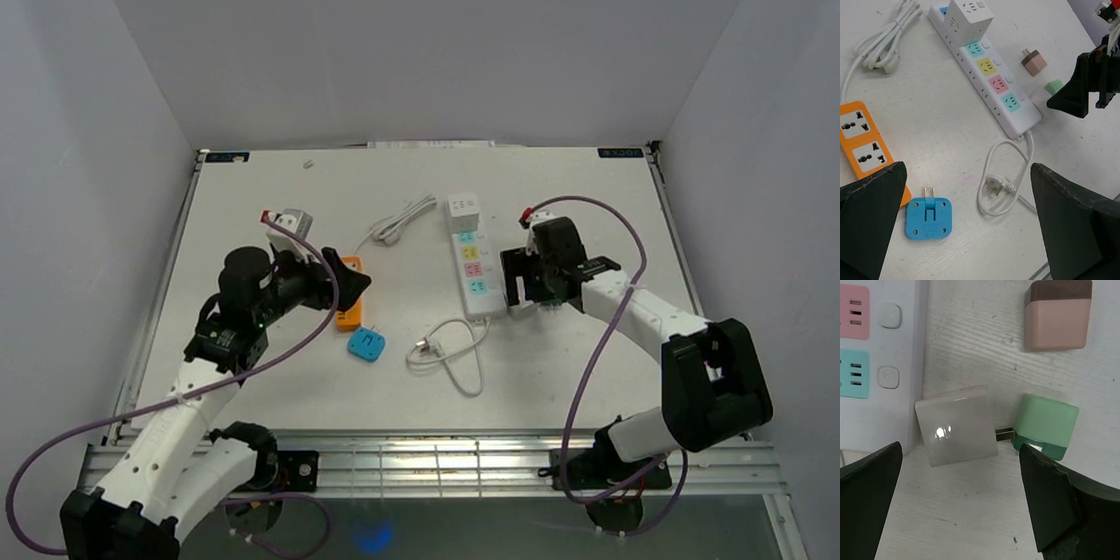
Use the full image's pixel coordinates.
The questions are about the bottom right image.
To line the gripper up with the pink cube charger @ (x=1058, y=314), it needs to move 66 mm to the right.
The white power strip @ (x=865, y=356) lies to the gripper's left.
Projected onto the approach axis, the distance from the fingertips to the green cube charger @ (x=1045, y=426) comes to 26 mm.
